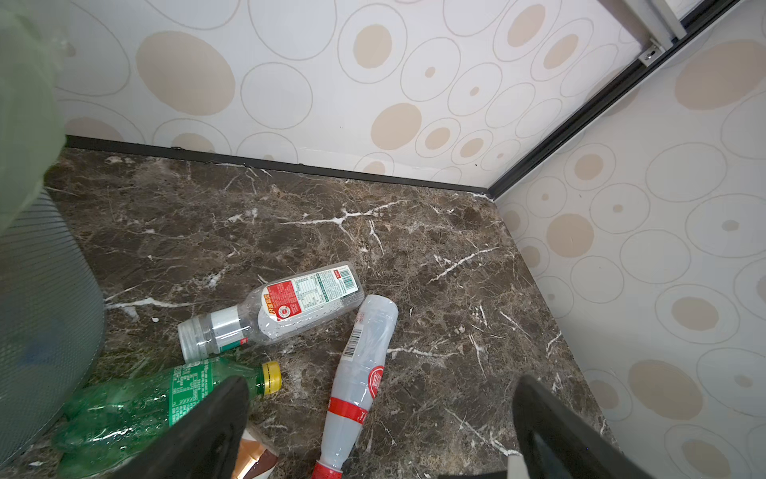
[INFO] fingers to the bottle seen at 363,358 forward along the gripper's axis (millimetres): 170
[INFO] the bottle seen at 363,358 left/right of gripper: left
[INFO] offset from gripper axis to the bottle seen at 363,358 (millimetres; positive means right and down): [-20, 183]
